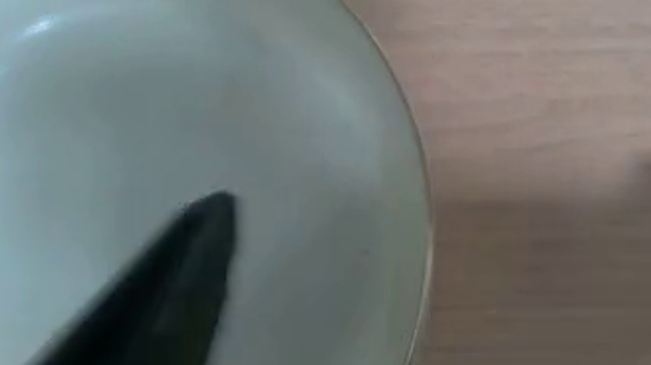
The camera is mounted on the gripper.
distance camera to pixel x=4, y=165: 171 millimeters
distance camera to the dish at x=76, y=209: 166 millimeters
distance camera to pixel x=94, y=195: 165 millimeters
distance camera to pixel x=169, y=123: 164 millimeters
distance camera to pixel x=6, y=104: 173 millimeters
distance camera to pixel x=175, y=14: 164 millimeters
